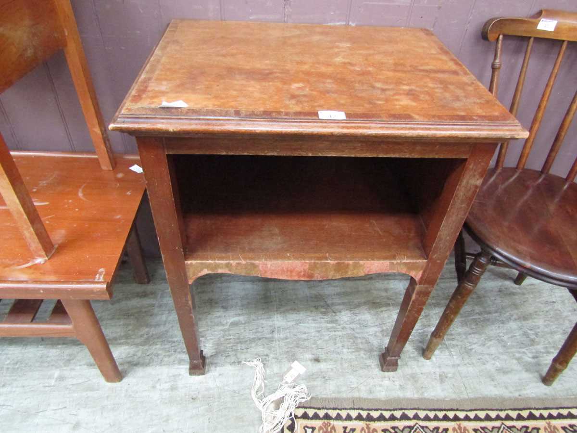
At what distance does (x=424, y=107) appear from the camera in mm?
673

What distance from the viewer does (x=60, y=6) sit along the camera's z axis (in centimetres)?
88

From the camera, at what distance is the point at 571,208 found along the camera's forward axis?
1056 mm

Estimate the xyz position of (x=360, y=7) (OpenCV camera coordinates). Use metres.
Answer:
(0.19, -0.54, 1.03)

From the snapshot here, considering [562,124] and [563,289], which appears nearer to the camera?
[562,124]

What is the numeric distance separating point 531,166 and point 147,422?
4.81 feet

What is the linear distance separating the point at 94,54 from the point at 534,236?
4.00ft

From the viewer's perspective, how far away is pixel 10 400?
107 cm

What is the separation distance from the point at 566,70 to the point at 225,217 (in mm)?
1072

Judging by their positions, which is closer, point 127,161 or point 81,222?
point 81,222

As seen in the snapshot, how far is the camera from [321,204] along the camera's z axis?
3.18 feet

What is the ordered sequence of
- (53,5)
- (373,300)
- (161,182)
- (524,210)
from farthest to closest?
(373,300)
(524,210)
(53,5)
(161,182)

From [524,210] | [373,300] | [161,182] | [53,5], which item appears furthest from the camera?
[373,300]

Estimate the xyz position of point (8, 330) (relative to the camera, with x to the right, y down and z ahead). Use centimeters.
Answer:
(-71, 29, 99)

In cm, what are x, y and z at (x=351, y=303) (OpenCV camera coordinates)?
(22, 31, 139)

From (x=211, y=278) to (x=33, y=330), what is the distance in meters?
0.60

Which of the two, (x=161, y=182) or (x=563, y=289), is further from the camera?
(x=563, y=289)

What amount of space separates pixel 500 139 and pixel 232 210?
1.89 ft

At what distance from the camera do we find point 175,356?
1.20 metres

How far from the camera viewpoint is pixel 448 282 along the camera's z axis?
149 cm

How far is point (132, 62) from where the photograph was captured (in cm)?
106

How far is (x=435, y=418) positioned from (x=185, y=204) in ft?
2.93

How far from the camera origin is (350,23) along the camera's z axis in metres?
1.05
